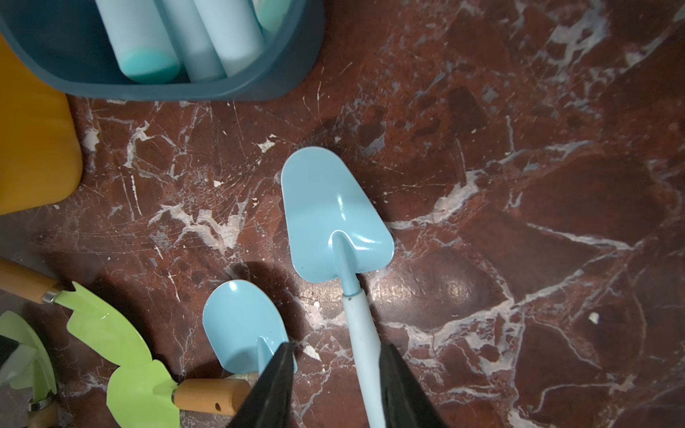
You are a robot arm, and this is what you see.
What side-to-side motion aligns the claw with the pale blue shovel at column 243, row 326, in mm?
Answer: left: 79 mm
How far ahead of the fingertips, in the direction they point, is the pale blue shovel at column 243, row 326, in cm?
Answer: about 8.0 cm
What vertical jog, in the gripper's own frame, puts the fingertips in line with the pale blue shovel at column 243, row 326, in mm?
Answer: down: 82 mm
